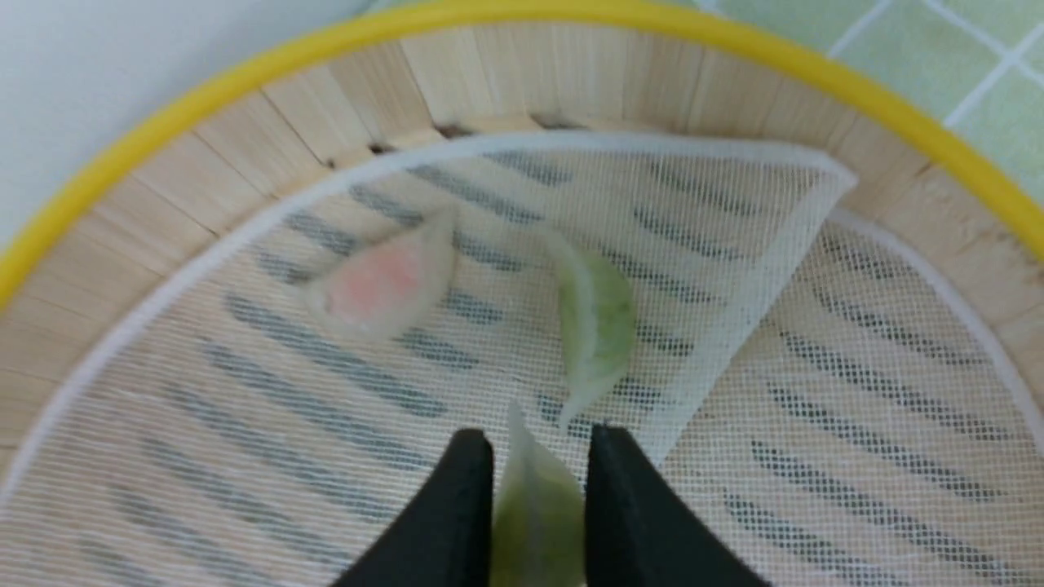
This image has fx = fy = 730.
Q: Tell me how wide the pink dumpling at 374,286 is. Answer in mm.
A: 25
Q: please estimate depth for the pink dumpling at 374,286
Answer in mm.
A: 198
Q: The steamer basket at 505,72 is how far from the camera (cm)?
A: 19.3
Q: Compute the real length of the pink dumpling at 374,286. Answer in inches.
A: 1.5
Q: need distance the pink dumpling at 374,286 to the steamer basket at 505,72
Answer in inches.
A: 2.6
